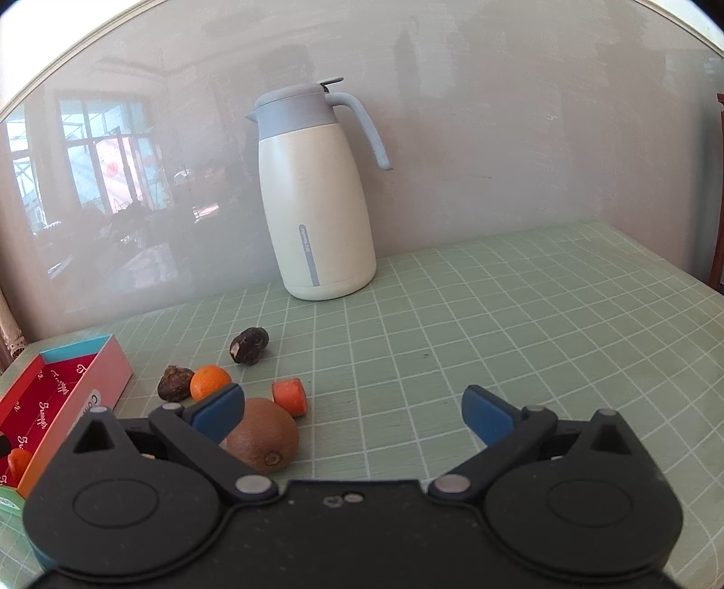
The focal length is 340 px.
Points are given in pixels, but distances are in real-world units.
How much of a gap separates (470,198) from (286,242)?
289mm

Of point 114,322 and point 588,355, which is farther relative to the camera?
point 114,322

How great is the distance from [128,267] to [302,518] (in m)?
0.595

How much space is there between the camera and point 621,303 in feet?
0.909

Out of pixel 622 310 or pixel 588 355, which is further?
pixel 622 310

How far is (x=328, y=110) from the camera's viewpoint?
0.328m

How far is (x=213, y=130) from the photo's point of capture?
40.8cm

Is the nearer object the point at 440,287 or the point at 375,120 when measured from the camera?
the point at 440,287

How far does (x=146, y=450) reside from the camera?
2.94 inches

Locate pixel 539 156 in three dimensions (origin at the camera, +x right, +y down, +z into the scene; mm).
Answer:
(297, -246, 445)

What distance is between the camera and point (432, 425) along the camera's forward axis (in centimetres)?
21.7

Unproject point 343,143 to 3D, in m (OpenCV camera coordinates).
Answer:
(-0.013, -0.186, 0.349)

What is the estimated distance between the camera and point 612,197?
474mm

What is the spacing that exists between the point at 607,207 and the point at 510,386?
19.78 inches

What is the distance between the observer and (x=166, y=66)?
0.347 meters

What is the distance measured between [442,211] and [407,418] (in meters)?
0.354

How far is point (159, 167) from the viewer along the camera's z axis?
0.422 m

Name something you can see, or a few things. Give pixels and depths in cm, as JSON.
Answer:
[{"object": "wall", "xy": [497, 113], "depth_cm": 41.5}, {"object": "big white jug", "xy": [316, 204], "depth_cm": 35.2}, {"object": "green table", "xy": [520, 317], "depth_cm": 30.1}, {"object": "blue handle", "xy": [369, 129], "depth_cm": 33.4}]
